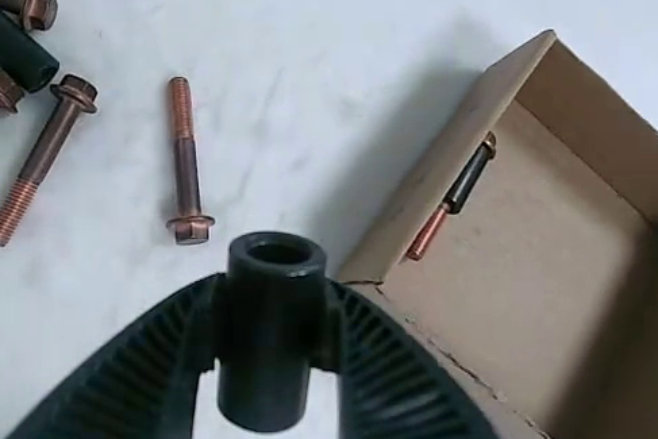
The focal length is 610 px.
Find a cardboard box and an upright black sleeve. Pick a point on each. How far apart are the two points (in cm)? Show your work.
Cardboard box: at (600, 316), depth ≈ 32.4 cm
Upright black sleeve: at (274, 347), depth ≈ 11.8 cm
Difference in the image plane ≈ 17.1 cm
Depth difference = 32.4 - 11.8 = 20.6 cm
Straight-line distance = √(difference in the image plane² + depth difference²) = √(17.1² + 20.6²) = 26.8 cm
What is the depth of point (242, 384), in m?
0.122
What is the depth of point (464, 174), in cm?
29.4
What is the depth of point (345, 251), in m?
0.290
